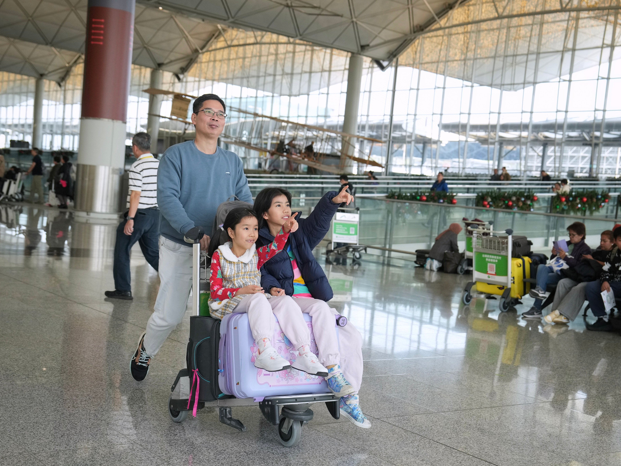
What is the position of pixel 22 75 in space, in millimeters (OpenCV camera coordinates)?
(-21658, -11793, 49361)

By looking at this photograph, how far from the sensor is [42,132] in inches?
1884

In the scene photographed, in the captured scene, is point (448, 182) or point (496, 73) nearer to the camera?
point (448, 182)

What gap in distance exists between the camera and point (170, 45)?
124 feet

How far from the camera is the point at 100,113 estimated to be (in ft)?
51.0

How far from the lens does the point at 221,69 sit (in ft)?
129

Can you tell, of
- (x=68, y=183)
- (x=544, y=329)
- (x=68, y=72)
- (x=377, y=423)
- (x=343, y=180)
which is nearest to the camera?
(x=377, y=423)

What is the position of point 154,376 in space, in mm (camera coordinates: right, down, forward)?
(-993, 916, 4194)

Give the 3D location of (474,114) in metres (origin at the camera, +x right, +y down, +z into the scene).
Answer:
(7.58, -5.50, 30.42)

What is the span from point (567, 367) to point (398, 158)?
28608mm

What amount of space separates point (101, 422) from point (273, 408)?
0.93 metres

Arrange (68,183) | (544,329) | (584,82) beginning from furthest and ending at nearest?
(584,82), (68,183), (544,329)

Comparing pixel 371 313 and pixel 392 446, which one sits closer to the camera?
pixel 392 446

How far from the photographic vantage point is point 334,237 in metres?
12.3

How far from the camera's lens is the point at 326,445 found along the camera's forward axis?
3.23m

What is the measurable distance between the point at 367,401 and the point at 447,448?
0.80 meters

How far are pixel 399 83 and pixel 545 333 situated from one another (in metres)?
27.4

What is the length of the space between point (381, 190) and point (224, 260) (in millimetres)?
16462

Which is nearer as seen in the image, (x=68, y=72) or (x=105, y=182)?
(x=105, y=182)

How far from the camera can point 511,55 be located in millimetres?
28887

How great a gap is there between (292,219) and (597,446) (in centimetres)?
203

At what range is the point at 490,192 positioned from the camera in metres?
15.1

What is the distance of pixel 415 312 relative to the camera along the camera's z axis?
24.0 feet
